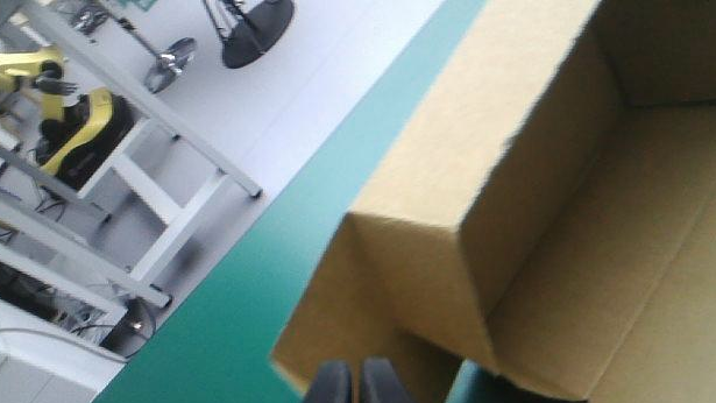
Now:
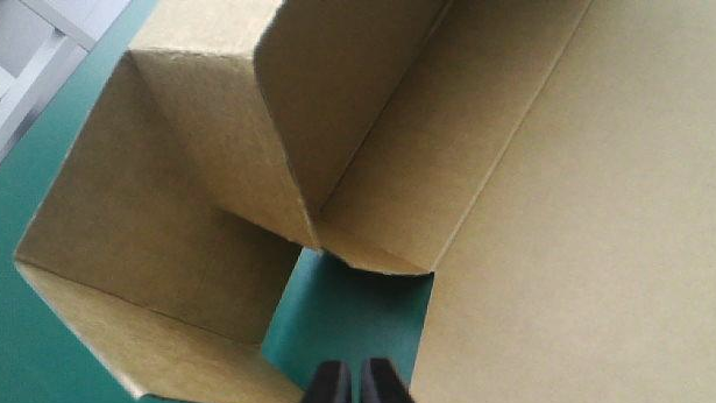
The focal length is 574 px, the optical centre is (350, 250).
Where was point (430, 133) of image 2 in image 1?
[578, 274]
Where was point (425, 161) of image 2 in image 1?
[575, 299]
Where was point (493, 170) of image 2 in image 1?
[641, 310]
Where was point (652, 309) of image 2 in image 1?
out of view
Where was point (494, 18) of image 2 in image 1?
[635, 179]
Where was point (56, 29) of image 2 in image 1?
[219, 169]
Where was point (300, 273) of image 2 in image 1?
[457, 392]
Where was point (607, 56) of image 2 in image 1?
out of view
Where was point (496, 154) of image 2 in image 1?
[644, 296]
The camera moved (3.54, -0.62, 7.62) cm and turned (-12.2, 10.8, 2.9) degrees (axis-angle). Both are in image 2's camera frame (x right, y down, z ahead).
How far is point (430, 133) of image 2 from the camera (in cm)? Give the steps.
In image 1: (578, 274)
Lens distortion: small
With the camera's turn undone = (578, 274) rotated by (12.2, -10.8, -2.9) degrees = (460, 144)
Parallax in x = 460 - 430 = 30 px
Pixels from centre = 460 - 350 = 110 px
Depth = (focal length * move right - pixels from centre * move ahead) / parallax = (574 * 3.54 - 110 * 7.62) / 30 = (2031.96 - 838.2) / 30 = 1193.76 / 30 = 39.8 cm
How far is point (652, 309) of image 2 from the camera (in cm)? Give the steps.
In image 1: out of view, so can't triangulate
Depth: about 30.8 cm
